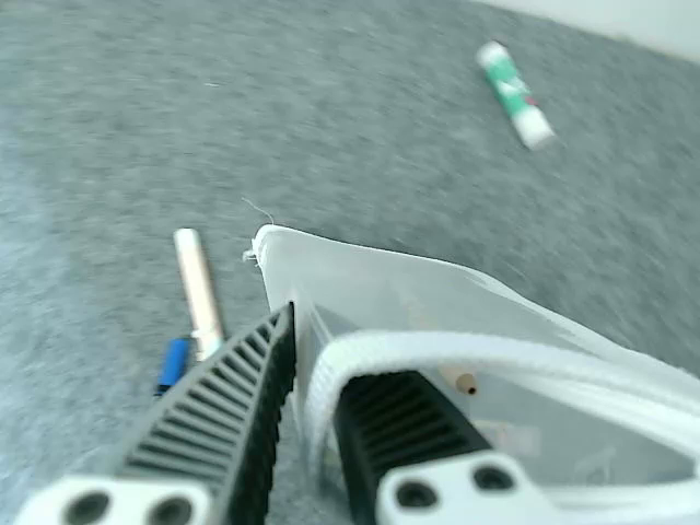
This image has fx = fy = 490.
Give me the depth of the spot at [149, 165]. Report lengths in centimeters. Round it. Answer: 35 cm
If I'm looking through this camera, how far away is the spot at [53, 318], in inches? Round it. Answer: 12 in
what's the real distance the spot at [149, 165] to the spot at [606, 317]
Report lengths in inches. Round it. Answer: 14 in
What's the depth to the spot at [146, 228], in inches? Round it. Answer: 13 in
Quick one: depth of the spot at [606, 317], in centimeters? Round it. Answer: 38 cm
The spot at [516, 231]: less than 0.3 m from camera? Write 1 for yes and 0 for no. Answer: 0
